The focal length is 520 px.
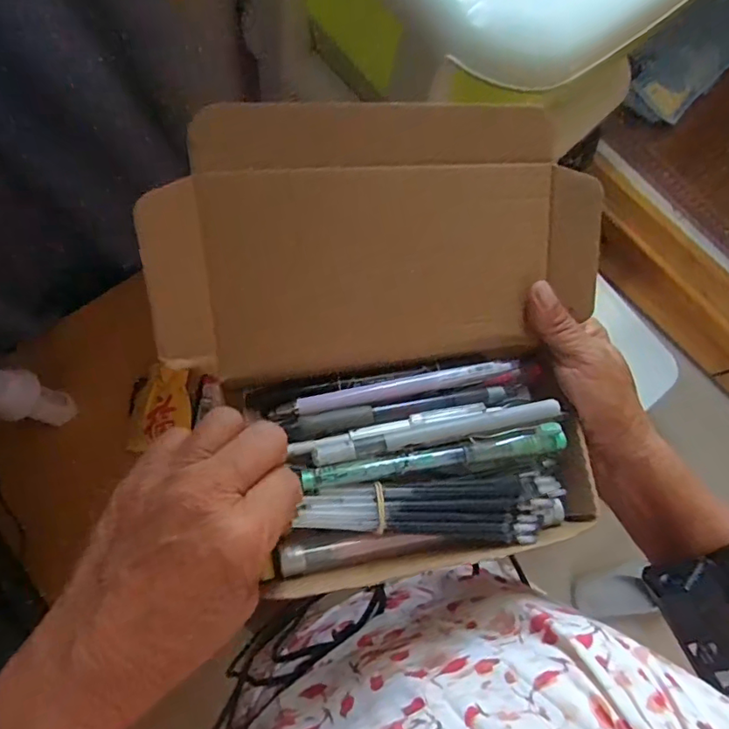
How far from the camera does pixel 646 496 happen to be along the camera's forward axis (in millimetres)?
302

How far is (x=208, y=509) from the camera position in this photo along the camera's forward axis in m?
0.198

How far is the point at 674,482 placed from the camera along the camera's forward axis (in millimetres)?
300

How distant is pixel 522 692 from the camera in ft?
0.750

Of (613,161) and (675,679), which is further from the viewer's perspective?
(613,161)

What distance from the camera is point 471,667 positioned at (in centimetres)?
25.3

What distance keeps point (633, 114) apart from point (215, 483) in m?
1.316

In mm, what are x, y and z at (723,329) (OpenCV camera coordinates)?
(770, -76, 1120)

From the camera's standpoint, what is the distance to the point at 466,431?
0.278 meters

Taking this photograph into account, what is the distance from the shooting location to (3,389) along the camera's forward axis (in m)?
0.556

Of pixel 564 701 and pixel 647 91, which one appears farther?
pixel 647 91

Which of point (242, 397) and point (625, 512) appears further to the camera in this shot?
point (625, 512)

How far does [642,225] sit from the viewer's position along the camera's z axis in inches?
44.64

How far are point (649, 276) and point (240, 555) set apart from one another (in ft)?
4.077

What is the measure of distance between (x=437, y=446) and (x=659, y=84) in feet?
3.866

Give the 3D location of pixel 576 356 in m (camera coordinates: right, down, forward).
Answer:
(0.119, -0.005, 0.292)

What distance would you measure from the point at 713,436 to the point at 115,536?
1.555 metres

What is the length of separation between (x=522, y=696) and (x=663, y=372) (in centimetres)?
97.8

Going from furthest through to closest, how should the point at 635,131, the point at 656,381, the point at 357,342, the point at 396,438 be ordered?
1. the point at 635,131
2. the point at 656,381
3. the point at 357,342
4. the point at 396,438

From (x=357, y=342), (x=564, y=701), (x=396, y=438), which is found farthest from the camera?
(x=357, y=342)

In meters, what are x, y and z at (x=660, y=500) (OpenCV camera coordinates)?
(0.170, 0.078, 0.299)

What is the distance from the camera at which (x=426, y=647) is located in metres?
0.283

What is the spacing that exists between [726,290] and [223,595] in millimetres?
1230
